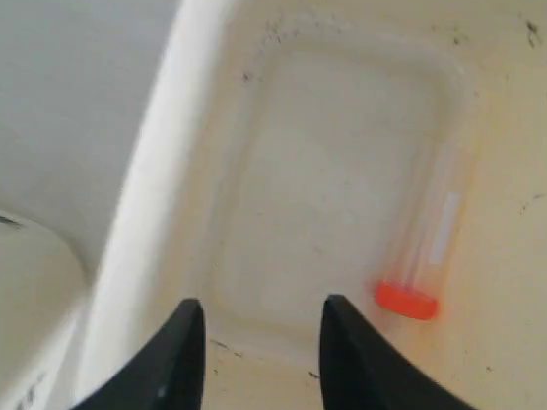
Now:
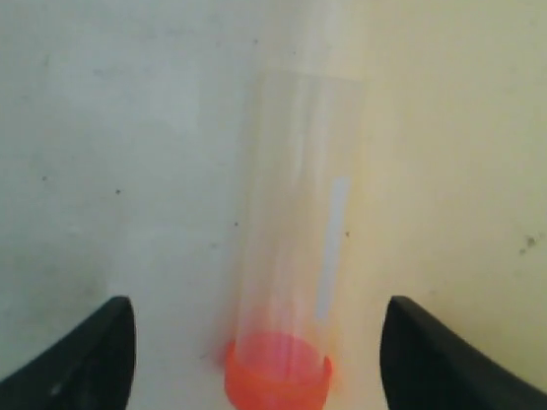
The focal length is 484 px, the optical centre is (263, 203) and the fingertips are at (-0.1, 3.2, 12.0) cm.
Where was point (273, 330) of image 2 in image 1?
[406, 266]
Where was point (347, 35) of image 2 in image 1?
[471, 129]
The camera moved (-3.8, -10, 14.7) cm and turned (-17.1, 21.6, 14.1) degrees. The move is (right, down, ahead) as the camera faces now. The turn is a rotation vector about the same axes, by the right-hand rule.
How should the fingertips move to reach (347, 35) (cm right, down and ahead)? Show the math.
Match in image 1: (471, 129)
Lens distortion: small
With the camera's turn undone = (471, 129) rotated by (17.1, -21.6, -14.1) degrees = (246, -47)
Disparity in x = 246 - 347 = -101 px
Pixels from centre = 246 - 263 = -17 px
Depth = (focal length × move right - pixels from centre × move ahead) / disparity = (484 × (-3.8) - (-17) × 14.7) / (-101) = (-1839.2 - (-249.9)) / (-101) = -1589.3 / (-101) = 15.7 cm
Right of the camera = (x - centre x) × depth / focal length = (347 - 263) × 15.7 / 484 = 2.7 cm
Down from the camera = (y - centre y) × depth / focal length = (35 - 203) × 15.7 / 484 = -5.4 cm
From the fingertips = (right, down, depth) - fingertips = (2.7, -5.4, 15.7) - (-0.1, 3.2, 12.0) = (2.8, -8.6, 3.7) cm
Between the fingers? no
